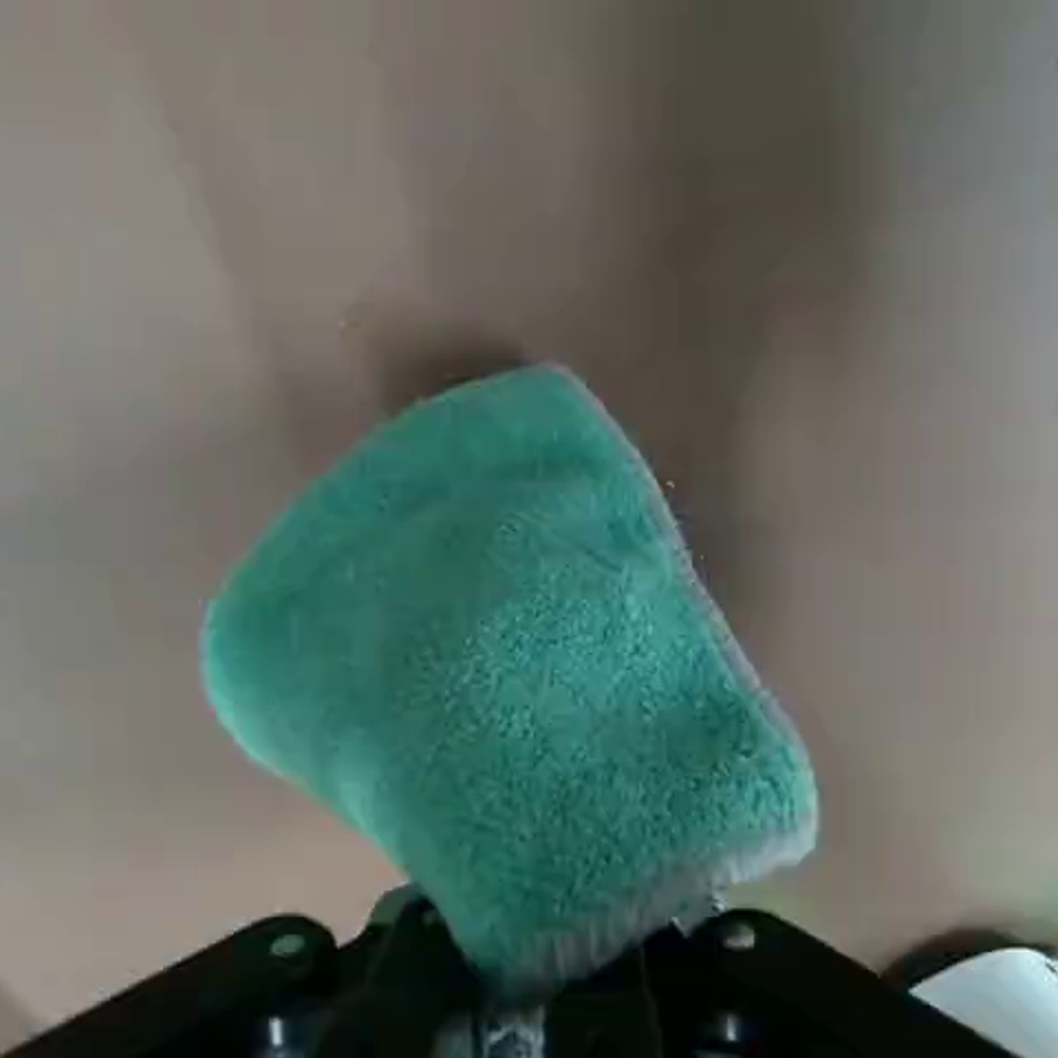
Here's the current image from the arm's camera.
Query: How wide is the small soft green cloth, so I know how far to open the claw (cm)?
Result: 6.8
Query: Depth estimate for the small soft green cloth, please. [cm]
Result: 12.6
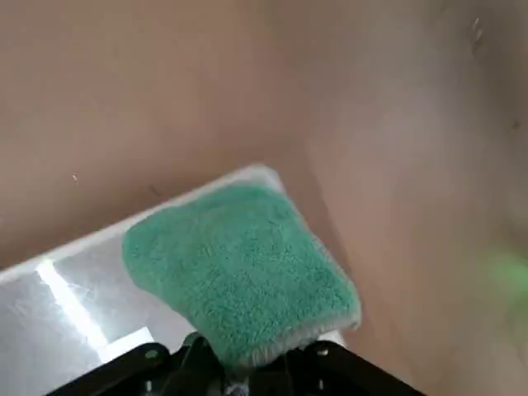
Query: Depth estimate for the small soft green cloth, please. [cm]
Result: 11.6
